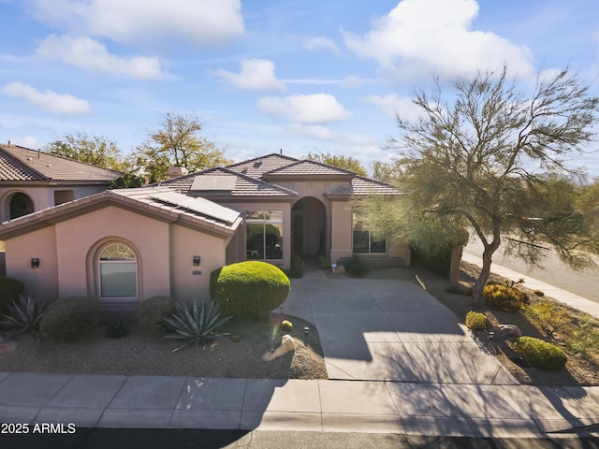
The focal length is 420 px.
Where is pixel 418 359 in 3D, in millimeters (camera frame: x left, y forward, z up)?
(-2925, 10336, -3315)

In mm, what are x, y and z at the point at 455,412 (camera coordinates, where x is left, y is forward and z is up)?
(-3034, 8211, -3654)

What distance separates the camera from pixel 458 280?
18.2 m

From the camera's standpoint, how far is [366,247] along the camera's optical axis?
2022 centimetres

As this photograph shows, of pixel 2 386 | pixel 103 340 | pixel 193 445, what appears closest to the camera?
pixel 193 445

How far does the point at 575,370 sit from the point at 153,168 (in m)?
40.2

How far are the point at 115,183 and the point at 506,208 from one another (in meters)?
24.3

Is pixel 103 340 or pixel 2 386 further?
pixel 103 340

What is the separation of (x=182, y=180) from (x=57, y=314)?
11269 mm

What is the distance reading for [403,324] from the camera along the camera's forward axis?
1260 centimetres

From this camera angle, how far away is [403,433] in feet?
24.6

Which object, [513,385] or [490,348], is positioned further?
[490,348]

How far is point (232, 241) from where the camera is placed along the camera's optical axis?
16203 mm

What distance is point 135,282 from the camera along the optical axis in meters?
11.7

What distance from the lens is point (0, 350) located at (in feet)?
31.8

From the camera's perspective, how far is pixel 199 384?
879 cm

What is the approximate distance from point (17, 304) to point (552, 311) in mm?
15407

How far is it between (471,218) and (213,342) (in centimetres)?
855

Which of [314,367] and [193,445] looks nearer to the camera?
[193,445]

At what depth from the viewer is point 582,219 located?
11.7m

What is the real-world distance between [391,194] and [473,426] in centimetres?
1098

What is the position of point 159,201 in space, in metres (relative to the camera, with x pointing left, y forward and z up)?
(4.33, 13.06, 0.71)

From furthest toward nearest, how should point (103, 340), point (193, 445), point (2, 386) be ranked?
point (103, 340) > point (2, 386) > point (193, 445)
